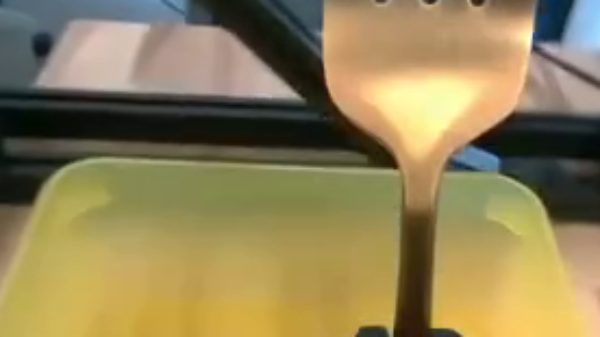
Input: please estimate depth for the point at (470,177)
(Unit: mm) Leave out the unit.
Output: 277
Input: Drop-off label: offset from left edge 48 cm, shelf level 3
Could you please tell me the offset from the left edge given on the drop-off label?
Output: 48 cm
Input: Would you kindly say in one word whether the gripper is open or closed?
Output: Closed
Input: Looking from the camera, how much further away is the point at (7,133) than the yellow tray located at (164,327)? (Unit: mm) Leave out the unit.
Output: 93
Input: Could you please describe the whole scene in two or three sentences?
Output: A shiny metal fork stands in the foreground with its prongs pointing toward the top of the view, in front of a container with rounded corners. Behind them are dark bars and a light wood-toned surface, and the background is blurry.
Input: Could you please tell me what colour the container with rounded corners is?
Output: The container is yellow.
